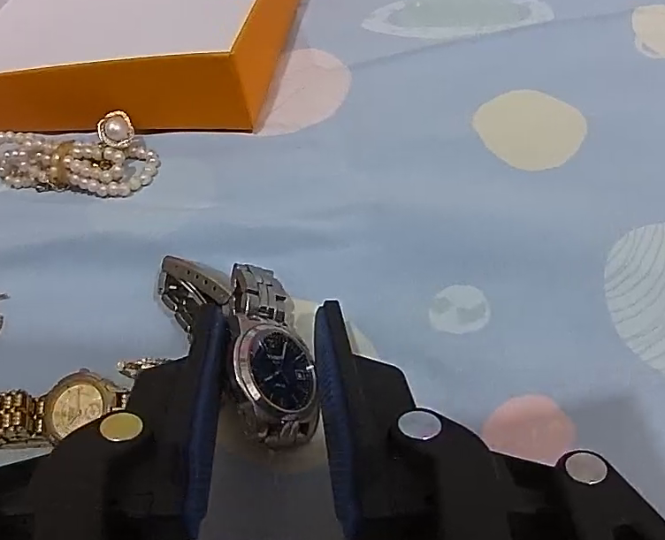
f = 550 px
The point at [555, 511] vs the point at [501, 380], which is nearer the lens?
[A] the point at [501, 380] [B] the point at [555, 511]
[B] the point at [555, 511]
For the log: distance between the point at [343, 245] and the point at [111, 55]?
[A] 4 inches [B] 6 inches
[B] 6 inches
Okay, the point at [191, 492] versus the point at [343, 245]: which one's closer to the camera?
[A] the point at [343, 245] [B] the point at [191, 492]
[B] the point at [191, 492]
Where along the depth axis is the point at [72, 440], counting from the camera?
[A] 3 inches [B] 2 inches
[A] 3 inches
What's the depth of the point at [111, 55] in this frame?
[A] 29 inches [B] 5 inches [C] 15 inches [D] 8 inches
[D] 8 inches
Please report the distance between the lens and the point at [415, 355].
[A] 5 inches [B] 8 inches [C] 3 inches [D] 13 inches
[A] 5 inches
